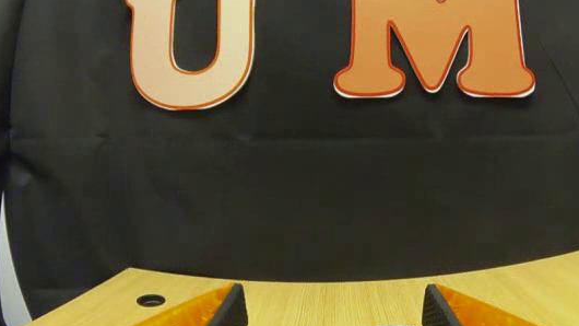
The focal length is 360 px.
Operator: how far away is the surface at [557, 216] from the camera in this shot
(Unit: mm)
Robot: 589 mm
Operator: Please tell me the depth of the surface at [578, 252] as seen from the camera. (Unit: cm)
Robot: 56.5 cm
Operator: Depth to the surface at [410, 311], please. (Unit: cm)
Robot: 50.9 cm
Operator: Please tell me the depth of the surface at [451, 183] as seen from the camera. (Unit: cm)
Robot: 62.8 cm
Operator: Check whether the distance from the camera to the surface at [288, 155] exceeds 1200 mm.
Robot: no
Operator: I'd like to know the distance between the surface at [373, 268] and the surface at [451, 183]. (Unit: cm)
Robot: 25.2 cm
